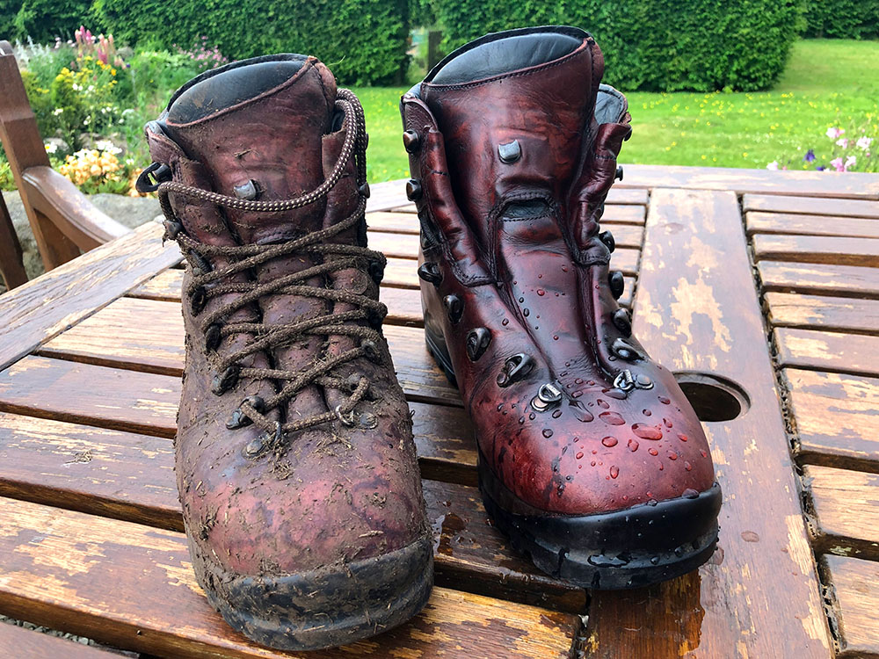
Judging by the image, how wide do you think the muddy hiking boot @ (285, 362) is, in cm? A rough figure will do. It measures about 10 centimeters.
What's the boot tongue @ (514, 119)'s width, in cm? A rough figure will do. Something like 11 centimeters.
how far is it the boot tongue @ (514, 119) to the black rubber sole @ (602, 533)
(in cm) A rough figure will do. roughly 22 centimeters
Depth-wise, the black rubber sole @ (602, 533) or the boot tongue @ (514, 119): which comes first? That would be the black rubber sole.
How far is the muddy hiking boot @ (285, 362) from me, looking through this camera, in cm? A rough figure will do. Looks like 48 centimeters.
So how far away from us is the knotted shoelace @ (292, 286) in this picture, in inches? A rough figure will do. 20 inches from the camera.
